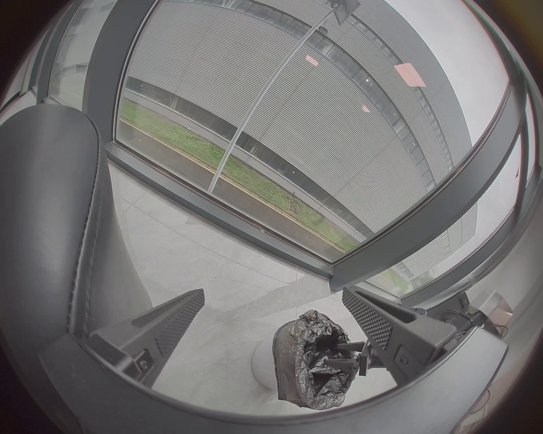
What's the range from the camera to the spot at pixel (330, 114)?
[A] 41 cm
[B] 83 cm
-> [A]
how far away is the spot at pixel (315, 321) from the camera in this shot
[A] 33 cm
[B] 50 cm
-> [A]
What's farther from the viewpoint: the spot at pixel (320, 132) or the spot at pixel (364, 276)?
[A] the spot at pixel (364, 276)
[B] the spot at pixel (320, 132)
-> [A]
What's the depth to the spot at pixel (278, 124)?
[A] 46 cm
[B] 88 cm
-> [A]
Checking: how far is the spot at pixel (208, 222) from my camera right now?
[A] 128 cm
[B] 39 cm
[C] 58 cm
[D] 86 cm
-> [C]
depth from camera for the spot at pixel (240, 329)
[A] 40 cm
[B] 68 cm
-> [A]
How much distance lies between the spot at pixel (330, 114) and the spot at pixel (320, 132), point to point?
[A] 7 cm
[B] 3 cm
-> [A]
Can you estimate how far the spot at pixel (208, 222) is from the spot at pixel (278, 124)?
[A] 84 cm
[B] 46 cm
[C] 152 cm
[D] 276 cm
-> [B]
